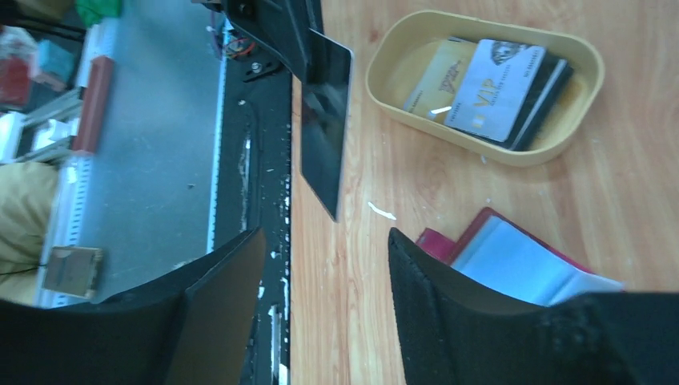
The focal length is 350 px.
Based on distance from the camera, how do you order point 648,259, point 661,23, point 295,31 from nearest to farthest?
point 295,31
point 648,259
point 661,23

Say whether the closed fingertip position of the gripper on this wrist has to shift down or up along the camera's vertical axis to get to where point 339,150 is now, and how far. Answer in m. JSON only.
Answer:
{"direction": "up", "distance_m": 0.038}

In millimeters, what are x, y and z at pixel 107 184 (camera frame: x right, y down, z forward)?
(-404, -10, 603)

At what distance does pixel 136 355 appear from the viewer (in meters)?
0.057

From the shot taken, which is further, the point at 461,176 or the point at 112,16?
the point at 112,16

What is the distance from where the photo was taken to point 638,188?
252 millimetres

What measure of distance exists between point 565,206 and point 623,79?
0.112 meters

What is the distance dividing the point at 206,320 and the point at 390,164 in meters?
0.289

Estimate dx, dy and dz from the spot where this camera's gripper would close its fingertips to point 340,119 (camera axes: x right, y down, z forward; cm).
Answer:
(0.8, -5.0, 0.1)

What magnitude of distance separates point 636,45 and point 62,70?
3557 mm

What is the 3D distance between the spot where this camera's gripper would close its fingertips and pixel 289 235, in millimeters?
254

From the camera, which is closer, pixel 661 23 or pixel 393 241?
pixel 393 241

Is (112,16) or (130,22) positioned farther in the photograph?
(112,16)

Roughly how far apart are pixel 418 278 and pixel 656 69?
30.8cm

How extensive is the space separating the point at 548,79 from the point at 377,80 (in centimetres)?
15.3

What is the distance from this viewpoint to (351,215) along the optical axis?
362mm

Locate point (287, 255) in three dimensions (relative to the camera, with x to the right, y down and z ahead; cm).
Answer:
(-5.5, 7.3, 38.9)

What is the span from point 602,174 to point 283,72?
369 mm

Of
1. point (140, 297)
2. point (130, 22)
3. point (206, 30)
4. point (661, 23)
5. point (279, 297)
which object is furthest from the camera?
point (130, 22)

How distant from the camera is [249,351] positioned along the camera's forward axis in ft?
1.257

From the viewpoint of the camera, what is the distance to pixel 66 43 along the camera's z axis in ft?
9.258

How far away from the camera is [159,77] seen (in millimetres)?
607

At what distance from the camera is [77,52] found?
287.2 cm

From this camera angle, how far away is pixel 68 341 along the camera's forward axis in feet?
0.152

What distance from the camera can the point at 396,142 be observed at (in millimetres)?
357

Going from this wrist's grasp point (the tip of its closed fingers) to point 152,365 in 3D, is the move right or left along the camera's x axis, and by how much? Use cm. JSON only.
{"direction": "left", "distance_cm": 2.7}

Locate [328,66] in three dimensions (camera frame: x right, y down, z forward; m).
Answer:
(-0.003, -0.054, 0.151)
